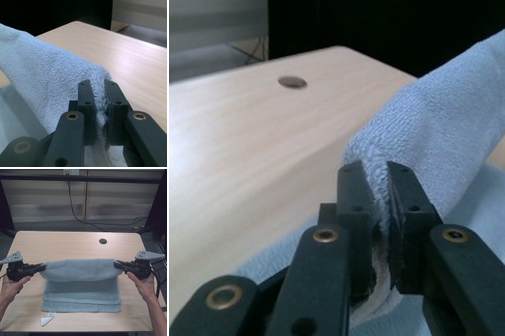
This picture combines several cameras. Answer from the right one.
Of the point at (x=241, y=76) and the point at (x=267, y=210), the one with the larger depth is the point at (x=241, y=76).
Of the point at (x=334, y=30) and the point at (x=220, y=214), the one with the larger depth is the point at (x=334, y=30).
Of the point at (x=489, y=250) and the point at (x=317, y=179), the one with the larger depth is the point at (x=317, y=179).
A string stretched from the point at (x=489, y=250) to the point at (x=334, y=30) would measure 1466 mm.
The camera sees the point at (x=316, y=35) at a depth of 1439 mm.
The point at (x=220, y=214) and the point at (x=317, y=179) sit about 110 mm from each other.
